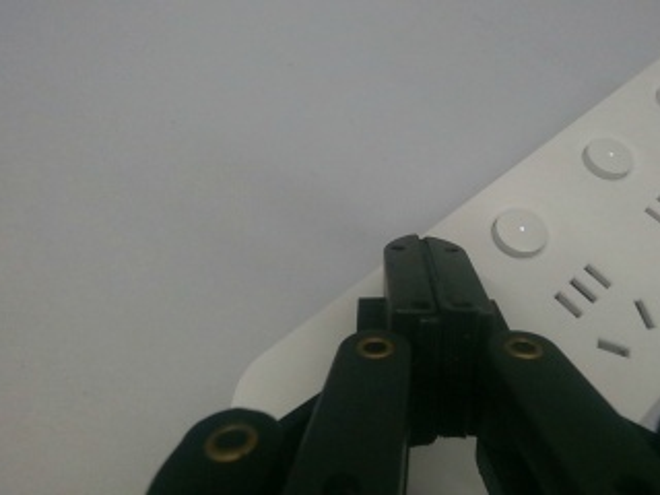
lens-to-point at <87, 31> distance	222 mm
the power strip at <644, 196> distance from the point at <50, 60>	245 mm
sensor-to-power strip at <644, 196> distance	127 mm
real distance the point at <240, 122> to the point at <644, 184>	150 mm
